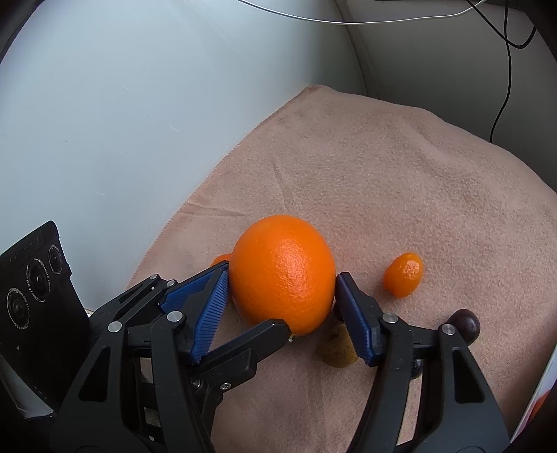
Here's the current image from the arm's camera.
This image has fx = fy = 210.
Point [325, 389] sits 0.11 m from the camera.
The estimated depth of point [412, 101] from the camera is 0.28 m.
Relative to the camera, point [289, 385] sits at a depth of 0.12 m.
